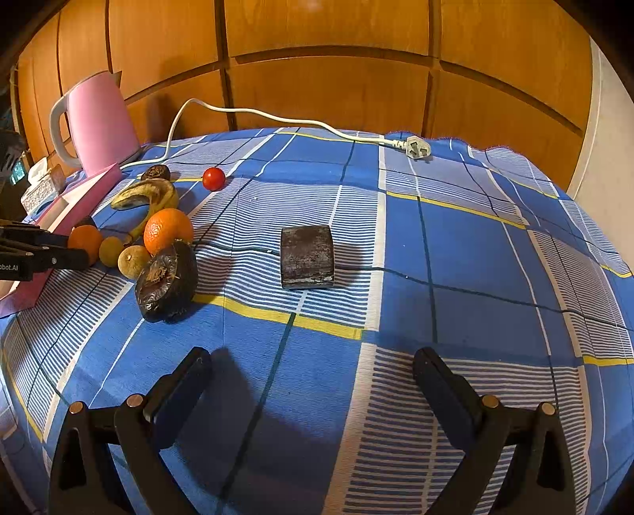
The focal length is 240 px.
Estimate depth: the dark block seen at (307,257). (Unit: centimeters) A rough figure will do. 12 cm
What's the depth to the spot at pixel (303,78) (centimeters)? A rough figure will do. 33 cm
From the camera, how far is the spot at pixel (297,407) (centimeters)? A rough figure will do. 9 cm
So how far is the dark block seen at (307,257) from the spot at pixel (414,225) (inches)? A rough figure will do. 4 in
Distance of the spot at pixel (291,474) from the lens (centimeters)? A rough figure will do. 7 cm
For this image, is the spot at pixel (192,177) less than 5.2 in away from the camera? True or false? false
